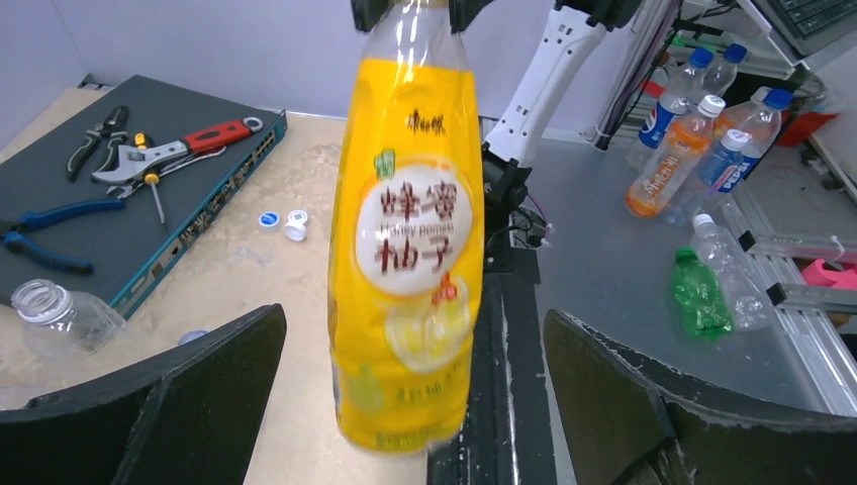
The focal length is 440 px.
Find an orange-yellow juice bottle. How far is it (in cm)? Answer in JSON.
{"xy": [682, 149], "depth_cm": 66.2}
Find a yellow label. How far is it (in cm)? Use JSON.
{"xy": [408, 219], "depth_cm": 16.8}
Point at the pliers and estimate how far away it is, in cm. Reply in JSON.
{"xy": [33, 221], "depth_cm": 54.4}
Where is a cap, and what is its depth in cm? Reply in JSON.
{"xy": [736, 51], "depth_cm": 73.1}
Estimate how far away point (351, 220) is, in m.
0.168
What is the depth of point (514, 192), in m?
0.625
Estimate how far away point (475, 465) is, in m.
0.485
